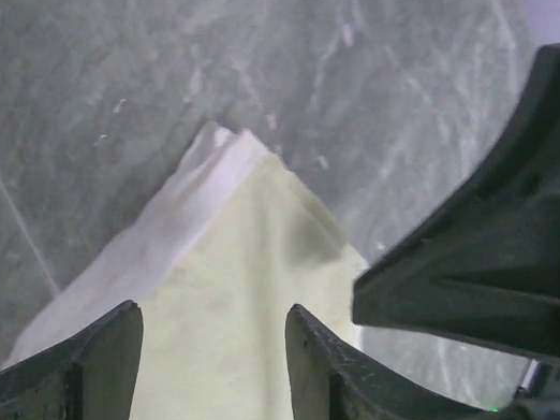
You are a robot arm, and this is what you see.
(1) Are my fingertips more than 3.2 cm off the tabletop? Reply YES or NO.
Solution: YES
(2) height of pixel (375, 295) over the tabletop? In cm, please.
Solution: Approx. 6.6 cm
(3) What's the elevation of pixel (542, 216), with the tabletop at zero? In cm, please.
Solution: Approx. 11.7 cm
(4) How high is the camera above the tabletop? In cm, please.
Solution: Approx. 18.4 cm
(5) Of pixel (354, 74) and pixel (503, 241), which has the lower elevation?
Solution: Pixel (354, 74)
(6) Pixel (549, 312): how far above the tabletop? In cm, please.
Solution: Approx. 11.3 cm
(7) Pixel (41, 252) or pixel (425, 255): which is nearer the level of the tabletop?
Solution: Pixel (41, 252)
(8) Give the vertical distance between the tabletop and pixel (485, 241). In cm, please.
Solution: Approx. 10.2 cm
